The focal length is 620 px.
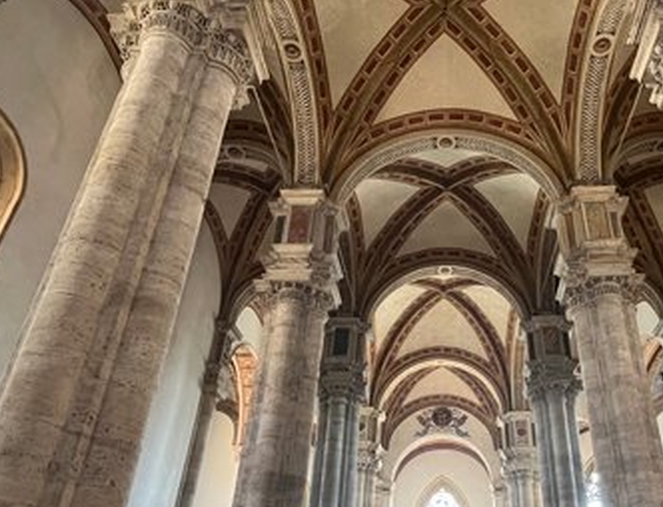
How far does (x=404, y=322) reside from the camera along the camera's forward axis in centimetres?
2140

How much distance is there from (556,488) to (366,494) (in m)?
8.41

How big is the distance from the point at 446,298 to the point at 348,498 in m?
8.26

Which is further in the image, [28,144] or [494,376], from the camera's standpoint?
[494,376]

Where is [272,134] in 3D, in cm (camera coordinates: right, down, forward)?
(-102, -223, 1243)

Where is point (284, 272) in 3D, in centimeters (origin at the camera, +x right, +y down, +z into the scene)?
(-71, 35, 1073)

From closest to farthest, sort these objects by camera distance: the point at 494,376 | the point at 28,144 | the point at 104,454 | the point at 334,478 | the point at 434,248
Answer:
the point at 104,454 → the point at 28,144 → the point at 334,478 → the point at 434,248 → the point at 494,376

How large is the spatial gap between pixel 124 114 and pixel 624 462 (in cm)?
761

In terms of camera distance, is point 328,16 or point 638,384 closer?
point 638,384

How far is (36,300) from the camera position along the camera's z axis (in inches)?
193

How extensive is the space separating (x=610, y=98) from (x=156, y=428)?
1131cm

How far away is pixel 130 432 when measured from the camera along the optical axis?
4.55 metres

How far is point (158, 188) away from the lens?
18.0 ft

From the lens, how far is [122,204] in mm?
5122

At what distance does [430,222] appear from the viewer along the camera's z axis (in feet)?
55.2

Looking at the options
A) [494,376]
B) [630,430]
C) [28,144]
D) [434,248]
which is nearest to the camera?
[630,430]

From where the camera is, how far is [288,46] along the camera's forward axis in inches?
464

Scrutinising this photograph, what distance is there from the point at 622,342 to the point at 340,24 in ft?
25.1

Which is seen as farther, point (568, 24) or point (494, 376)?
point (494, 376)

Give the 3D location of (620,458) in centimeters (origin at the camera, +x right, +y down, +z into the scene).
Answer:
(420, 299, 822)

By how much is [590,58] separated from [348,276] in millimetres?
8188

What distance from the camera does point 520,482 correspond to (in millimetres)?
19098

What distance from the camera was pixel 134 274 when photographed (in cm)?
503
